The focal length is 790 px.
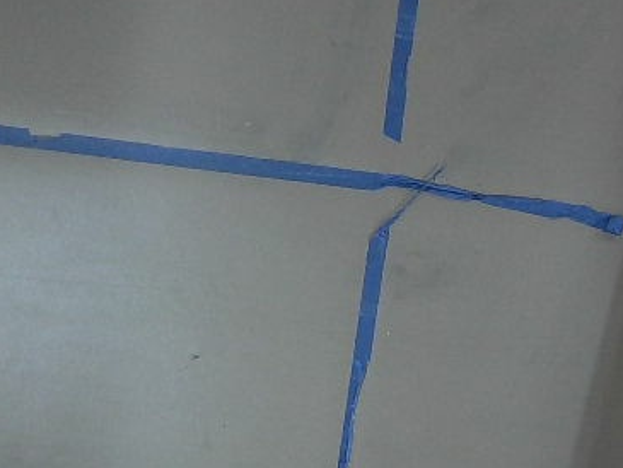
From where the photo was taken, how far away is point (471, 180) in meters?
0.427

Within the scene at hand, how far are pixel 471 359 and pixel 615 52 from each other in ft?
0.602

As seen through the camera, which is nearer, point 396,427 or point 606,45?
point 606,45

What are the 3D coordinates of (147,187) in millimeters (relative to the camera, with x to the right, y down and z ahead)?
(-87, -25, 431)

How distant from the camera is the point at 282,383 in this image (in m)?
0.445

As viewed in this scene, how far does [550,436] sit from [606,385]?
0.044 m

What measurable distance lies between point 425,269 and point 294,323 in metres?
0.079

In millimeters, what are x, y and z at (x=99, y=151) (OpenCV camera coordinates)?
(-111, -43, 428)

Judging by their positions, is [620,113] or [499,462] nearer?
[620,113]

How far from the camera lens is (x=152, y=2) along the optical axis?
418 mm

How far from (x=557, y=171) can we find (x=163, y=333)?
234 millimetres

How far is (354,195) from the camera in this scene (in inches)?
16.92

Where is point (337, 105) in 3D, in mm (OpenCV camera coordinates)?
(14, -68, 423)

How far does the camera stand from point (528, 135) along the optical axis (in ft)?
1.391

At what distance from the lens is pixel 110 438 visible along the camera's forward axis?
451 millimetres

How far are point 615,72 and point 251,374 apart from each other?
25.7cm

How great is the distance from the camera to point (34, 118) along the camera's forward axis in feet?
1.401

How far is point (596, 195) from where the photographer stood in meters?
0.428

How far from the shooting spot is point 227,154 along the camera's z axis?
42.8cm

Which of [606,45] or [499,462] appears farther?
[499,462]

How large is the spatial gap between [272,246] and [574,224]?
16.7cm
